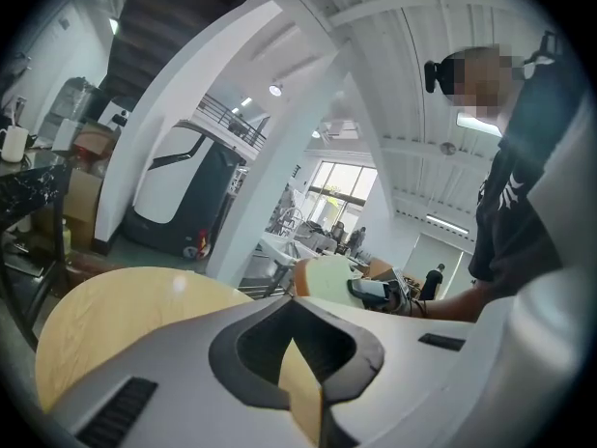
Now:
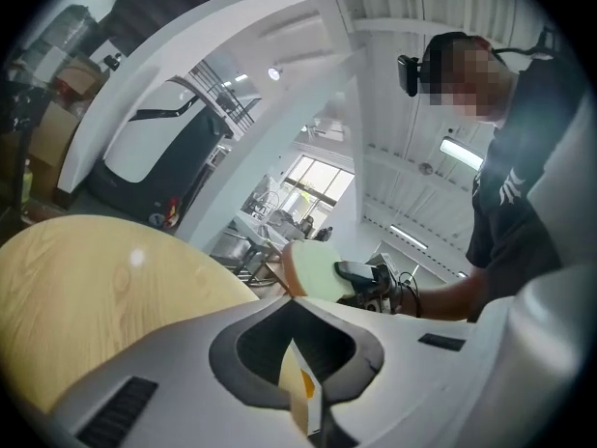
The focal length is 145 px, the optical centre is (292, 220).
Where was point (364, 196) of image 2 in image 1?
[392, 190]
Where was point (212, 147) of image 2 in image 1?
[229, 177]
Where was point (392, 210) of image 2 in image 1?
[424, 198]
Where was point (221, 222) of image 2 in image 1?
[248, 246]
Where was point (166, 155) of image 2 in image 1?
[188, 194]
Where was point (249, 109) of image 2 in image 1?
[261, 129]
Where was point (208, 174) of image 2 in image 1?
[230, 202]
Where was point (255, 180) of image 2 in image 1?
[274, 199]
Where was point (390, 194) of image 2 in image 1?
[419, 182]
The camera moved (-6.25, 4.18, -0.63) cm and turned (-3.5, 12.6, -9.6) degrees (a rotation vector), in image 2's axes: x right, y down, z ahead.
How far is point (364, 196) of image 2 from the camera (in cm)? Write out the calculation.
In image 1: (392, 190)
Lens distortion: too large to triangulate
Depth ≈ 354.0 cm
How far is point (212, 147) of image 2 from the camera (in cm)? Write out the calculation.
In image 1: (229, 177)
Lens distortion: too large to triangulate
Depth ≈ 91.2 cm
